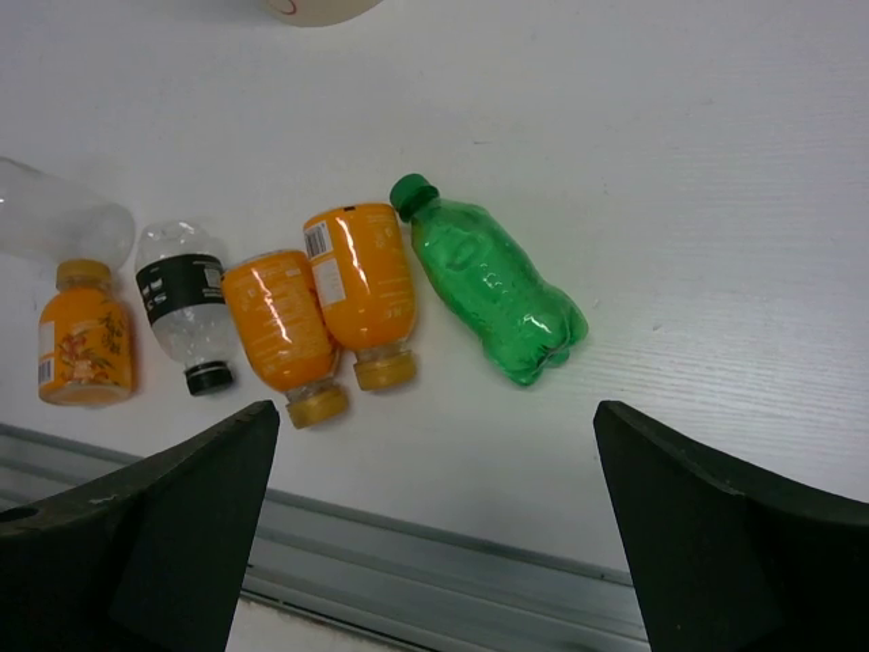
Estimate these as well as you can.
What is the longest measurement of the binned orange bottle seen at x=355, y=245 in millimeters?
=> 116 millimetres.
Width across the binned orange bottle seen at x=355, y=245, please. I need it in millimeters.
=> 59 millimetres.
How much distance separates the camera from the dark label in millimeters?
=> 396 millimetres.
